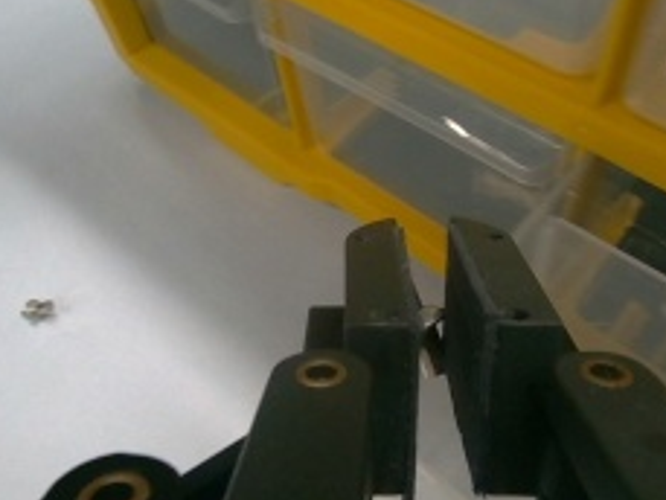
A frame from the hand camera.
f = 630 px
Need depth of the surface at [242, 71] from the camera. Depth: 28.3 cm.
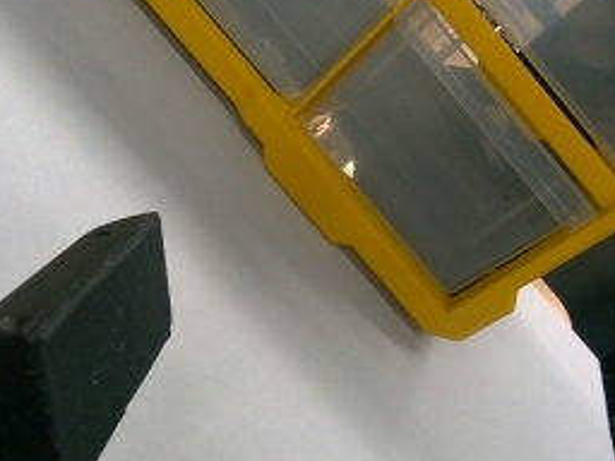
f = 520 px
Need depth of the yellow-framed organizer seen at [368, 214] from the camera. Depth: 24.8 cm.
